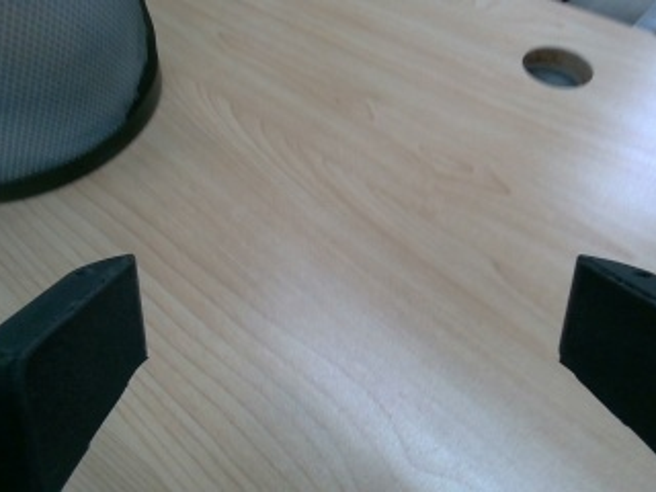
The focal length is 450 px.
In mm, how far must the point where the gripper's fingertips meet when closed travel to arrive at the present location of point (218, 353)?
121

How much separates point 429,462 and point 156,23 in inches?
14.77

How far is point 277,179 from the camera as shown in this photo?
0.27m

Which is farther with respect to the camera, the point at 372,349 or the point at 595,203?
the point at 595,203

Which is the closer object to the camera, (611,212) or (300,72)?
(611,212)

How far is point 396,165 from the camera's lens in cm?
27.8

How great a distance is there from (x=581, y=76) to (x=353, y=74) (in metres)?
0.17

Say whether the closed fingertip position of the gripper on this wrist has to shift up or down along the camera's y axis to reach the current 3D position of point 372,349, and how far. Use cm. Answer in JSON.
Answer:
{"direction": "down", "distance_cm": 4.1}

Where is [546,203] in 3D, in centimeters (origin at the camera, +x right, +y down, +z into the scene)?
(12.7, -2.4, 26.4)

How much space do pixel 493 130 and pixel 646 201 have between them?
0.321 feet

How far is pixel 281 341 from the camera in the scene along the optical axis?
0.704ft

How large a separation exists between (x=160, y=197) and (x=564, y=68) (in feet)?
1.02

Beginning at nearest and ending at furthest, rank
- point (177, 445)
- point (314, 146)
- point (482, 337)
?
1. point (177, 445)
2. point (482, 337)
3. point (314, 146)

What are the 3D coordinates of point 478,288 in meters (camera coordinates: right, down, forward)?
(0.077, 0.022, 0.233)

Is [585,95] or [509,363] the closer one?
[509,363]

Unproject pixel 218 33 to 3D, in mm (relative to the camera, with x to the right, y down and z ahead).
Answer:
(-89, -172, 356)

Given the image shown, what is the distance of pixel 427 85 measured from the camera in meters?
0.32

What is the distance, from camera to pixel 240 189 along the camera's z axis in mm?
266

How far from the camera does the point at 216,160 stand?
27.8 cm

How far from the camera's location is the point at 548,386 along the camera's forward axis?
0.675 feet

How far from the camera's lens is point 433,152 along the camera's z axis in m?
0.28

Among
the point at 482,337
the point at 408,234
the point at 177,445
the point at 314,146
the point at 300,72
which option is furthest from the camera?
the point at 300,72

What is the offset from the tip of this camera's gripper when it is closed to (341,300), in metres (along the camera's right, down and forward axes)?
(0.002, 0.019, 0.115)

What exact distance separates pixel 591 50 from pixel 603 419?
284 millimetres

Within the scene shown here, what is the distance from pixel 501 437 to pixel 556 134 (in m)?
0.20

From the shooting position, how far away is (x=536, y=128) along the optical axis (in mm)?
299

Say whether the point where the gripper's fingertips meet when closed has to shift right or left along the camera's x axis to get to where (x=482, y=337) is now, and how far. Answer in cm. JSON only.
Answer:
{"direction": "right", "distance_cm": 7.0}
